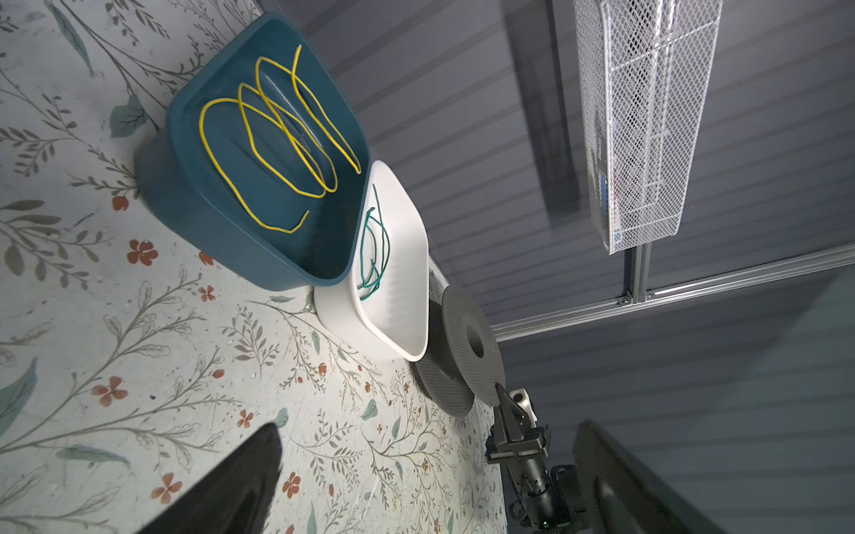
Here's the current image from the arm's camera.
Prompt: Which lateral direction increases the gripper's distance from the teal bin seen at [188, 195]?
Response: right

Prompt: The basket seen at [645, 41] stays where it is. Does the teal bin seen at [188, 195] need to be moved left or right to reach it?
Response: right

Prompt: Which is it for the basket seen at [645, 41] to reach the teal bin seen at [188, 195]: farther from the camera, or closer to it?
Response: closer

